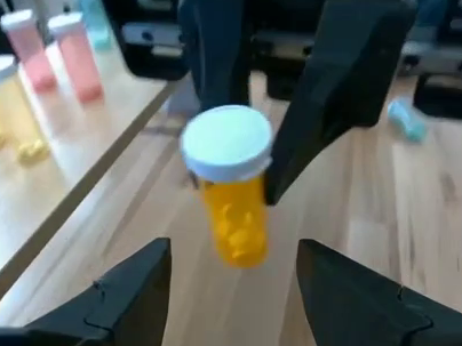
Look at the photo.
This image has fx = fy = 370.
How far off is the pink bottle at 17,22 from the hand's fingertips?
About 0.297m

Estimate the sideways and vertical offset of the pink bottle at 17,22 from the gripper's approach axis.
Left: 0.165m, up: 0.084m

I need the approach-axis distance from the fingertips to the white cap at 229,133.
About 0.014m

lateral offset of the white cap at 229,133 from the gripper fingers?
Left: 0.004m

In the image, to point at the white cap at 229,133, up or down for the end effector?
Up

